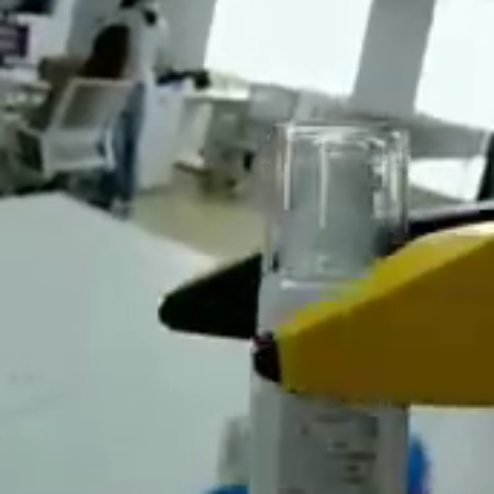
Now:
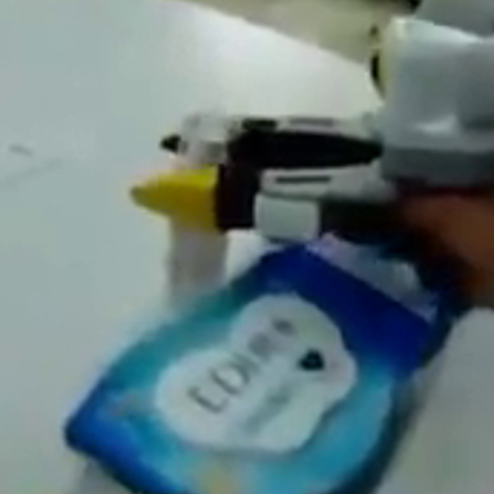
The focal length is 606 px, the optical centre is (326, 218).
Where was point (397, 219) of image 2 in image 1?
hidden
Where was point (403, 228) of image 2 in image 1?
hidden
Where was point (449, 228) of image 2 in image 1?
hidden
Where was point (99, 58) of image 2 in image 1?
[85, 295]
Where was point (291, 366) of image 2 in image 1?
out of view
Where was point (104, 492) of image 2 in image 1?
out of view
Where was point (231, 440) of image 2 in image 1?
out of view
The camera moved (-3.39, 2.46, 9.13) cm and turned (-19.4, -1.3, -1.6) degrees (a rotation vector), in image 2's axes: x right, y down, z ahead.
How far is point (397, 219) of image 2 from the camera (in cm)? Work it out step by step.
Same point in image 1: hidden, so can't triangulate
Depth by eye ≈ 29.0 cm
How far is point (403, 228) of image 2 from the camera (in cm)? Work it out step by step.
Same point in image 1: hidden, so can't triangulate
Depth by eye ≈ 29.9 cm
